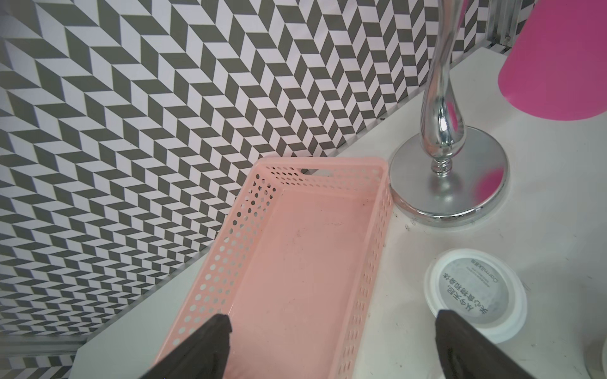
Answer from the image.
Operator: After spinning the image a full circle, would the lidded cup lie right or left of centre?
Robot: right
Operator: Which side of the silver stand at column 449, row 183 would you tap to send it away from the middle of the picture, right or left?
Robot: left
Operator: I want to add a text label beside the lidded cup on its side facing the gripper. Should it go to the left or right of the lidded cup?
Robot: left
